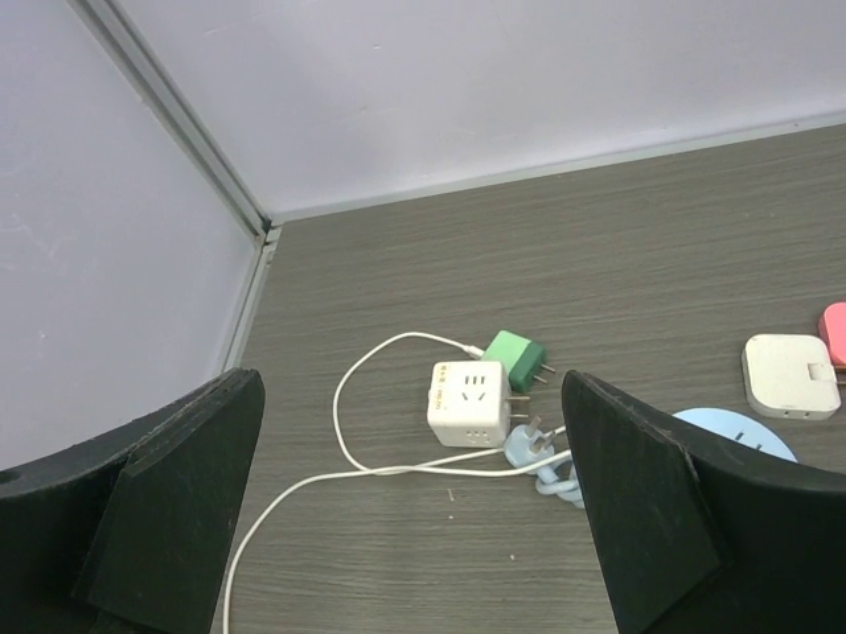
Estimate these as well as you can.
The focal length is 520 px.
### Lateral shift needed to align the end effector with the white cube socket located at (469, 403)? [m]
right 0.039

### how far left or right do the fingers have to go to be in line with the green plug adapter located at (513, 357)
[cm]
right 8.1

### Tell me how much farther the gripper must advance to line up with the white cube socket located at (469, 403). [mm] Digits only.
122

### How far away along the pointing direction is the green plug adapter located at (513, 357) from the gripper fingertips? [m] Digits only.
0.176

